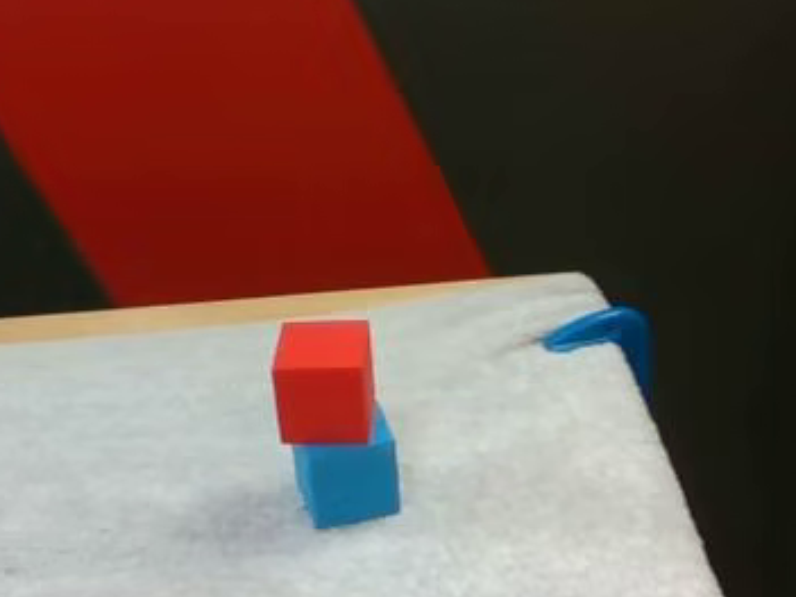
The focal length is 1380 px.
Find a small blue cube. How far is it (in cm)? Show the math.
Location: (348, 482)
Endpoints: (299, 488), (396, 455)
Apparent span = sqrt((396 - 299)^2 + (488 - 455)^2) = 102 px
True span: about 4.5 cm
Distance = focal length * true span / apparent span = 1380 * 4.5 / 102 = 60.9 cm
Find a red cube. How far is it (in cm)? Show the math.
Location: (323, 357)
Endpoints: (323, 321), (323, 443)
Apparent span = 443 - 321 = 122 px
True span: about 5.4 cm
Distance = focal length * true span / apparent span = 1380 * 5.4 / 122 = 61.1 cm
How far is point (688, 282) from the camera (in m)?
1.136
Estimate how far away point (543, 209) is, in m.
1.100
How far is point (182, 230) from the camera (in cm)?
110.8
